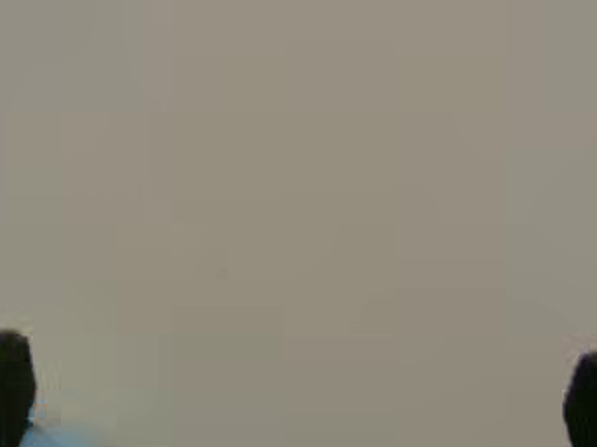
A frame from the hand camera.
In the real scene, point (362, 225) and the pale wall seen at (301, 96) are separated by 10 centimetres, point to point.
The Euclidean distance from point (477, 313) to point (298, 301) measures 14 centimetres.
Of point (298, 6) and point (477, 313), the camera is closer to point (298, 6).
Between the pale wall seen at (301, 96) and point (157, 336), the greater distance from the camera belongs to point (157, 336).
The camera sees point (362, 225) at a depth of 41 centimetres.
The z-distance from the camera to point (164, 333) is 46 centimetres.
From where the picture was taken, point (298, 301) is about 44 centimetres away.
